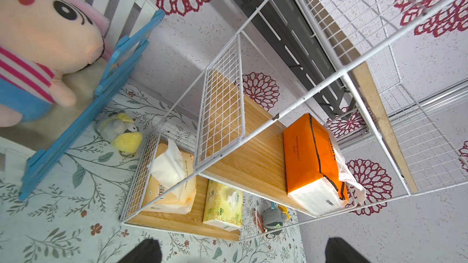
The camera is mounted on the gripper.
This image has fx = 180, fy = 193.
Prompt: To increase the gap between the plush doll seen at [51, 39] and the orange-and-white tissue pack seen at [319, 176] by moving only the plush doll, do I sweep it right or left in the image?
Response: left

Prompt: Drawing a vertical line through the orange-and-white tissue pack, how many of the plush doll and the orange-and-white tissue pack lie strictly to its right in the picture: none or one?
Response: none

